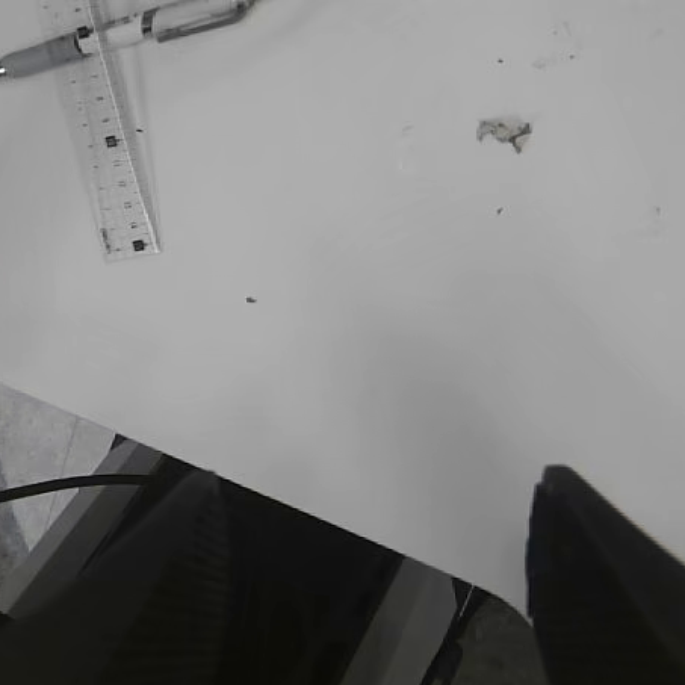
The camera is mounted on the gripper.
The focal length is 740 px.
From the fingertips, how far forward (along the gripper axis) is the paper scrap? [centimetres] 24.0 cm
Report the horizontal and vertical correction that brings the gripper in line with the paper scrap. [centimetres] 6.3 cm to the right, 1.8 cm up
